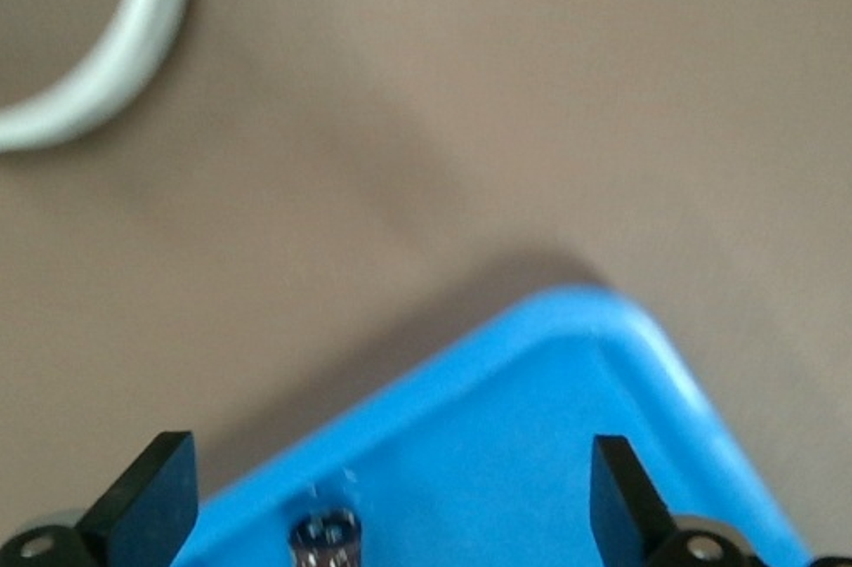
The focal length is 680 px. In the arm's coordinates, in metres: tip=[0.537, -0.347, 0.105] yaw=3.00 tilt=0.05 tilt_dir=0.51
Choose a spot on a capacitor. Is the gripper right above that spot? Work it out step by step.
Capacitor: pixel (323, 564)
Going straight down, the gripper lands at: (415, 369)
Offset right in the image ≈ -0.039 m
Offset up in the image ≈ -0.082 m
Image right, in the arm's axes = (cos(yaw), sin(yaw)) = (cos(3.00), sin(3.00)) = (-0.990, 0.141)
Image up, in the arm's axes = (-sin(yaw), cos(yaw)) = (-0.141, -0.990)
Move = offset right × image right + offset up × image up = -0.039 × (-0.990, 0.141) + (-0.082) × (-0.141, -0.990) = (0.050, 0.076) m
Goal = tip + move = (0.537, -0.347) + (0.050, 0.076) = (0.587, -0.271) m
Distance to move = √(0.050² + 0.076²) = 0.091 m
Lined up (within 0.02 m)? 0.091 ≥ 0.02, so no
